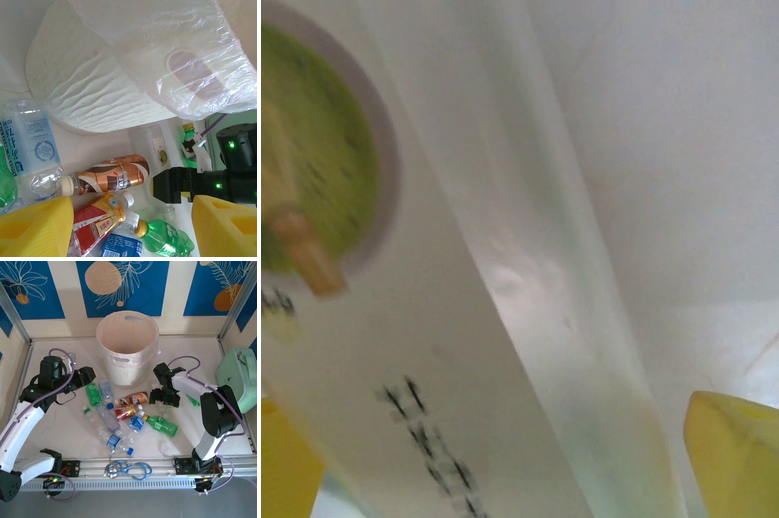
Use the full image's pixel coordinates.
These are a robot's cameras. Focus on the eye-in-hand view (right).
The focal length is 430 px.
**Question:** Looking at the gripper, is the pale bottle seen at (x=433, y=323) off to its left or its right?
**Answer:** left

